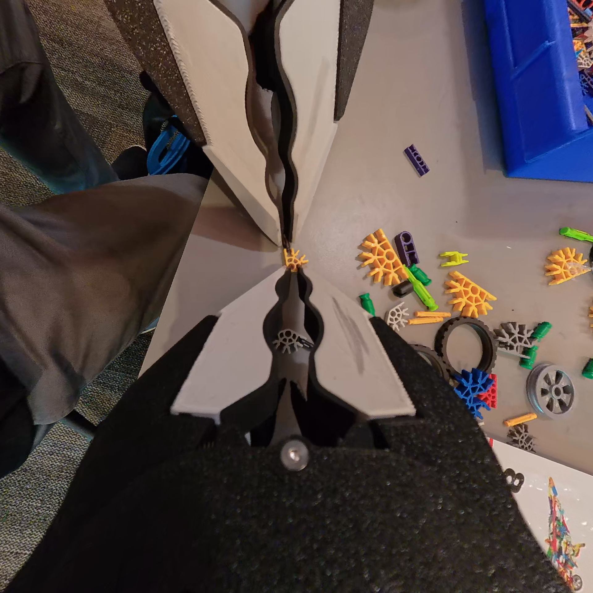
What's nearer the camera in this picture, the spot at (338, 105) or the spot at (156, 55)?

the spot at (156, 55)

Estimate the distance from the camera to the spot at (27, 312).

22.4 centimeters

For the log: distance between the spot at (51, 400) and the spot at (47, 96)?

43.3 centimeters

I want to know how far the spot at (47, 96) is from the camera.

36.6 centimeters

From where this photo was taken, how far away is the spot at (10, 248)?

22.3 centimeters

Kindly provide the distance between the spot at (338, 105) and the spot at (79, 323).

29.2 centimeters

Depth estimate for the spot at (51, 400), please.

24.6 centimeters

